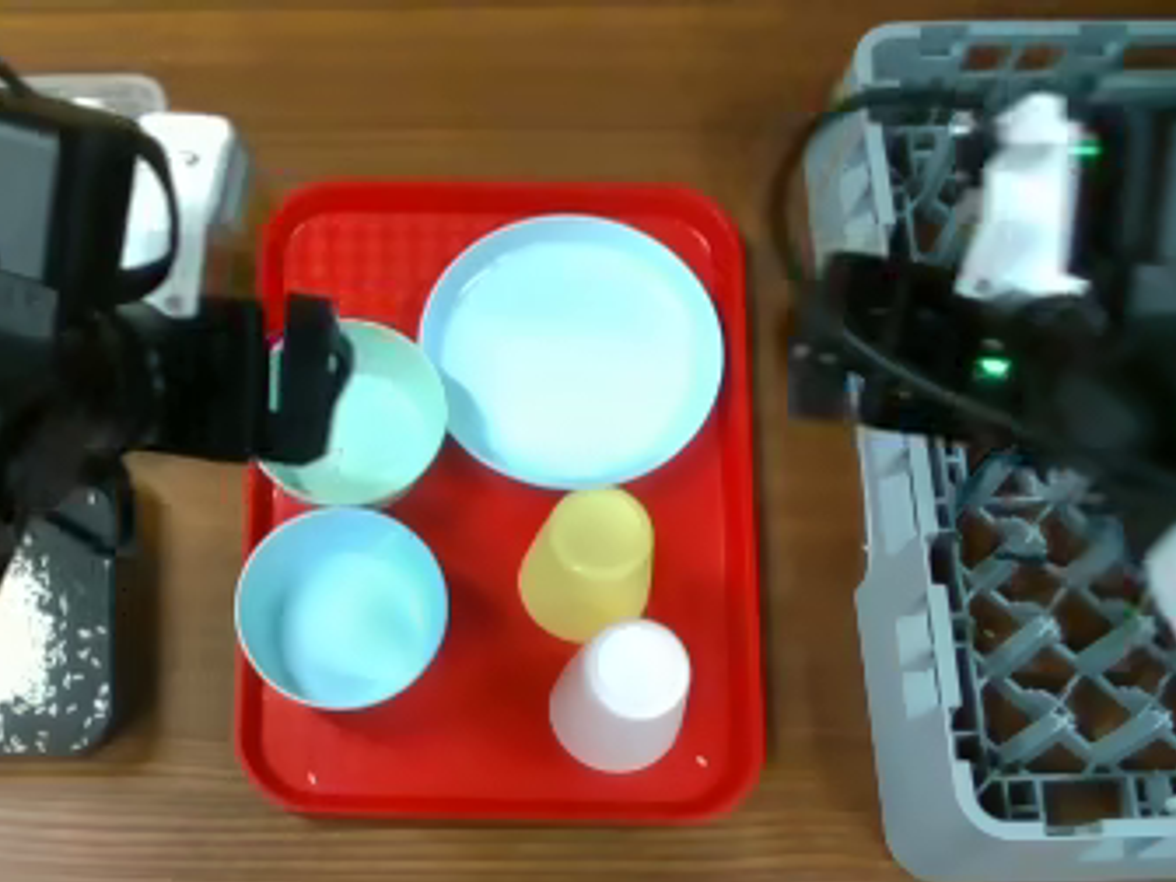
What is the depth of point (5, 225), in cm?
50.1
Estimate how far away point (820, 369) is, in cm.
65.7
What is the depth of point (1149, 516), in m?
0.494
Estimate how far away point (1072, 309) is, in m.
0.591
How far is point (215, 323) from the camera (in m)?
0.618
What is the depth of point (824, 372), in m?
0.658
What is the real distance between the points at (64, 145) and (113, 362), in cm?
9.2
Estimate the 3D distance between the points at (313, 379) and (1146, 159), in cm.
30.4
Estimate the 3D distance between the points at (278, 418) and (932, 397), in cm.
26.4
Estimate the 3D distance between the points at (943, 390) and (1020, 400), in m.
0.042
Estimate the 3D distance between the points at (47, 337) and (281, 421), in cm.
14.7
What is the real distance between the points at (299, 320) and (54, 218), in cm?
14.9
